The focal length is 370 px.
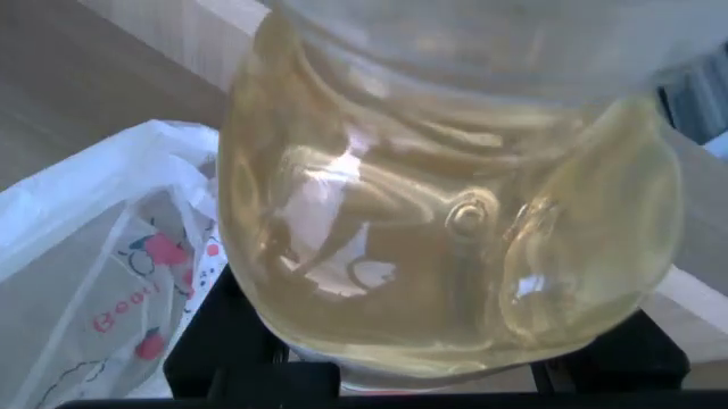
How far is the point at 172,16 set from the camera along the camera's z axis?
479 mm

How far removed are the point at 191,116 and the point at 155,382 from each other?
0.34 metres

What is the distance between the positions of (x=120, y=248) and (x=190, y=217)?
0.07m

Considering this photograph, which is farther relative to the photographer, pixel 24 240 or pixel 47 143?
pixel 47 143

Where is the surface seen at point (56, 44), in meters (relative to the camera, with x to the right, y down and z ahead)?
(-0.404, -0.209, 0.491)

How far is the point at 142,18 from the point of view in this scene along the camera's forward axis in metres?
0.50

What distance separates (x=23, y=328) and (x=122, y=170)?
156mm

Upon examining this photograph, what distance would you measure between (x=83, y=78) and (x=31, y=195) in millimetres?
283

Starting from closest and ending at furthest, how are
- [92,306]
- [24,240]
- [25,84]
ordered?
[24,240] < [92,306] < [25,84]

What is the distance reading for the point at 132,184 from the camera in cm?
34.1

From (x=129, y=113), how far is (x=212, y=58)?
0.13 m

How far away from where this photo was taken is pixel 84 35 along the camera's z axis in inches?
20.35

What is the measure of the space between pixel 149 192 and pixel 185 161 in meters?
0.05

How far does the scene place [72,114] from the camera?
445mm

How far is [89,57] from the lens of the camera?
0.50 meters

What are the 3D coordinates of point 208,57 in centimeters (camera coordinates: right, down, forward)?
(-20.7, -19.7, 50.4)

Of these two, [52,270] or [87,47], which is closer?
[52,270]

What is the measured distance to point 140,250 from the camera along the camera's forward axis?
0.38 m

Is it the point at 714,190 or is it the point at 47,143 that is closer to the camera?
the point at 714,190

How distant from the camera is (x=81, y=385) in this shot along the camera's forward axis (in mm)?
306

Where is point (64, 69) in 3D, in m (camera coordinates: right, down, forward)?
(-0.381, -0.170, 0.474)

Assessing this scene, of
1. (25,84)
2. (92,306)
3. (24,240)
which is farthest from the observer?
(25,84)

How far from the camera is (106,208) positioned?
34.4cm
